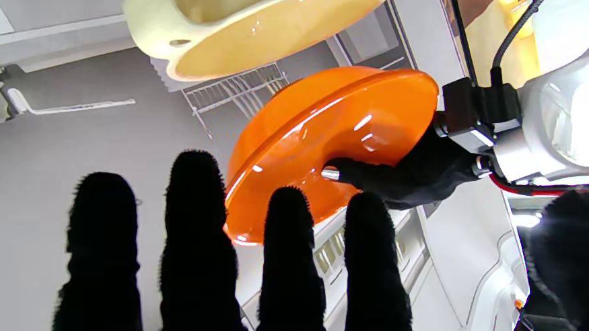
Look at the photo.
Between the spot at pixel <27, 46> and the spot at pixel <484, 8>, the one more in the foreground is the spot at pixel <27, 46>.
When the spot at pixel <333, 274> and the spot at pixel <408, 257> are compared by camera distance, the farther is the spot at pixel <408, 257>.
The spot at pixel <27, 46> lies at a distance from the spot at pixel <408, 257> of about 793 mm.
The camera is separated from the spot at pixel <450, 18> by 1228 mm.
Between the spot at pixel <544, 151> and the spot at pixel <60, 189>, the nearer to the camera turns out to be the spot at pixel <544, 151>.
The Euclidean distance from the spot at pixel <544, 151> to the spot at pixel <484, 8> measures 2440 mm.
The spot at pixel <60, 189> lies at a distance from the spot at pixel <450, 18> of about 1230 mm.
